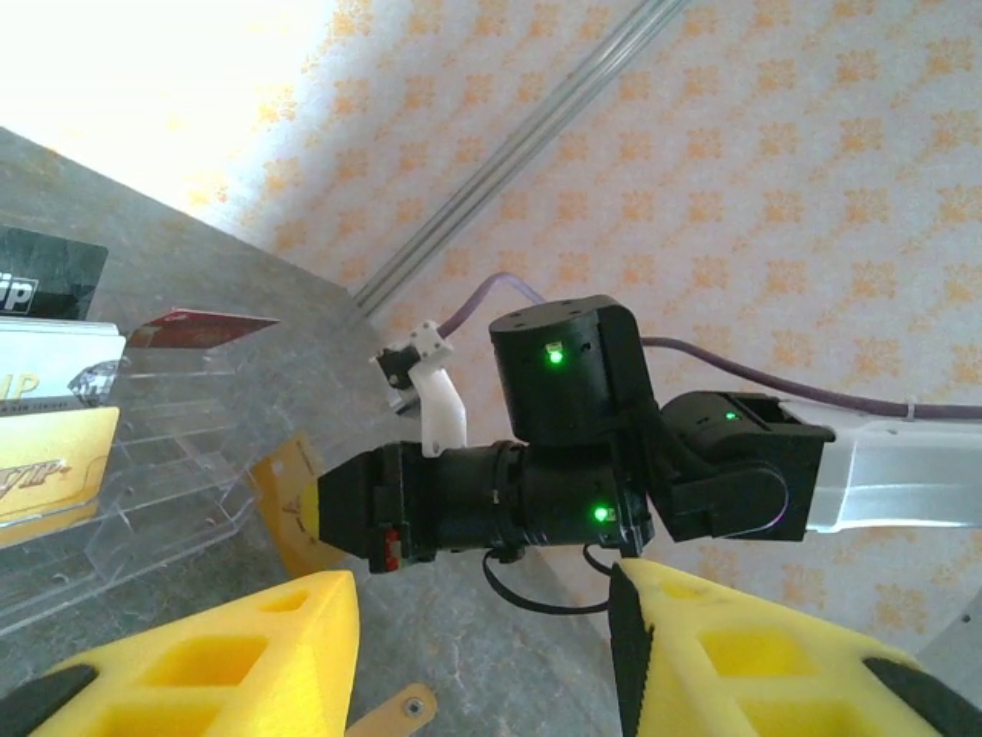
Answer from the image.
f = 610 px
Q: If the arm reached for the image centre instead of the black card located at column 49, row 272, which way would it be off from the black card located at column 49, row 272, right or left?
A: right
Q: To put the black card located at column 49, row 272 dead centre, is aiming the camera a bit more to the left the correct fix?
A: yes
Q: Which of the gripper's sides, left or right, faces the gold card located at column 52, row 453 from the wrist camera's view?
A: left
Q: If you slide a sheet of paper up over the printed photo from its bottom edge, which of the gold card located at column 52, row 453 or the black card located at column 49, row 272 gets hidden first?
A: the gold card
